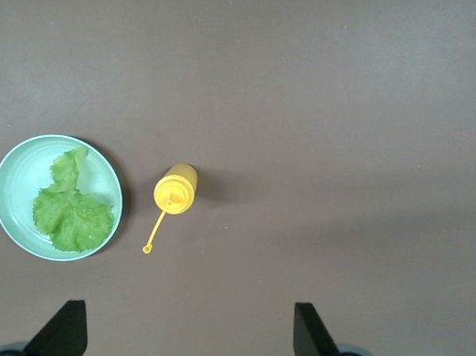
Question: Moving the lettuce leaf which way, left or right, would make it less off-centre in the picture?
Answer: right

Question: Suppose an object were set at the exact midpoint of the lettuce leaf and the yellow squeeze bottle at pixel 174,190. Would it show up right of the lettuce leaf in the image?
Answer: yes

